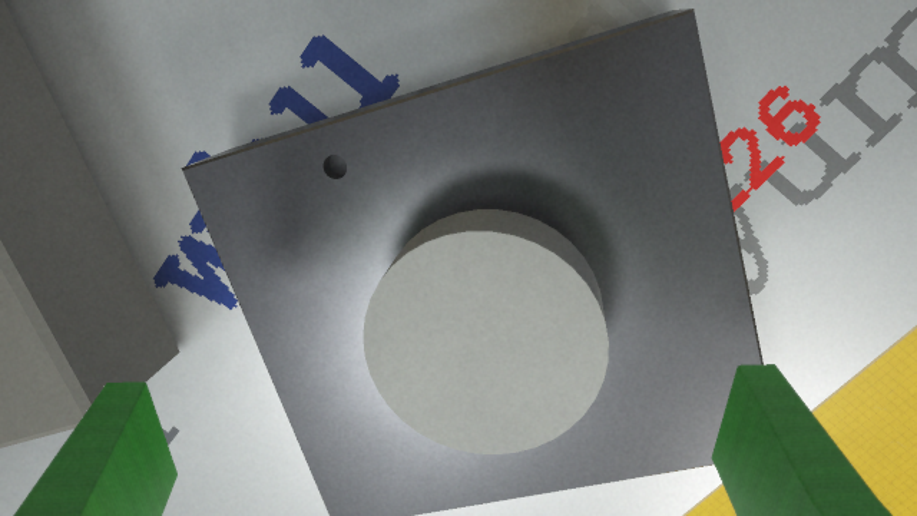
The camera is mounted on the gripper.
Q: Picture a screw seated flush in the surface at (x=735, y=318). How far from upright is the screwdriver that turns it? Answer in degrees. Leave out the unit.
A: 0
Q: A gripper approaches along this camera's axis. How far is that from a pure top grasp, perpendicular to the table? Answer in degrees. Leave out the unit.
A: 21
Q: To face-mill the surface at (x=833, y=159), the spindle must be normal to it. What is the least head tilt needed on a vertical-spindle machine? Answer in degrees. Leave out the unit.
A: 0
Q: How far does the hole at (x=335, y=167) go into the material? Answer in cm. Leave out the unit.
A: 0.4
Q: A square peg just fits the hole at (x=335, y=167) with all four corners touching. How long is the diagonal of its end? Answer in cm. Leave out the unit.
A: 0.4
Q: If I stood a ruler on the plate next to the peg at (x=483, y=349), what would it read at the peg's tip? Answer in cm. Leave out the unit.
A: 1.3
